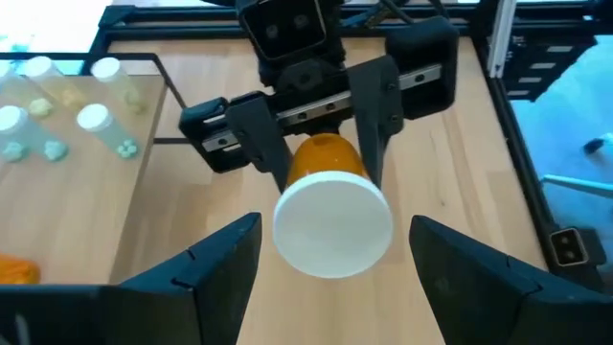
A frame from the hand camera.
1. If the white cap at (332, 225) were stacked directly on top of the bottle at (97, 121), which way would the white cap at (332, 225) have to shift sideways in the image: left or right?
left
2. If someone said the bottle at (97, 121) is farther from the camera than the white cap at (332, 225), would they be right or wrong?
right
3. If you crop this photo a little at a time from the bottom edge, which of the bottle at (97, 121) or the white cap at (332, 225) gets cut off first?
the white cap
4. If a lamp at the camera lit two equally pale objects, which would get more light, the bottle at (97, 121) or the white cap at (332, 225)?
the white cap
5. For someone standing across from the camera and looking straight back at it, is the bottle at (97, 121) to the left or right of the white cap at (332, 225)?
right
